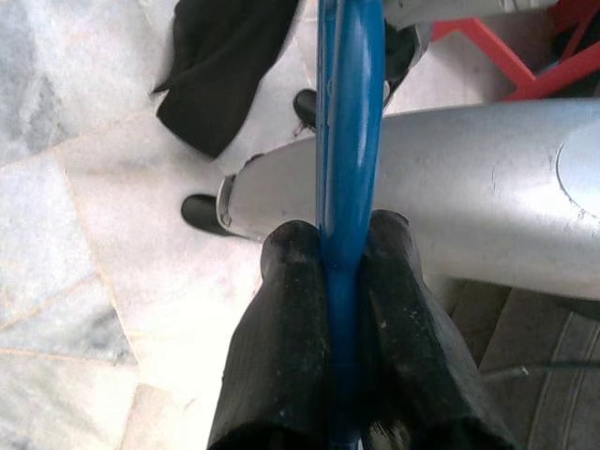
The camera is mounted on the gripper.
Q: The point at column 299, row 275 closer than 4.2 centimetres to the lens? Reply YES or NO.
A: NO.
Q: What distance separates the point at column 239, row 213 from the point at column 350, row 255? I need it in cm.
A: Approximately 24.2 centimetres.
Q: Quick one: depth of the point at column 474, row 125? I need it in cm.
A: Approximately 15.2 centimetres.
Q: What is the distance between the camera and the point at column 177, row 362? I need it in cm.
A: Approximately 71.8 centimetres.
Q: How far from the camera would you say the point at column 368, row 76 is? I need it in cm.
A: Approximately 6.4 centimetres.
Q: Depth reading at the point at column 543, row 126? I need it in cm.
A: Approximately 14.0 centimetres.
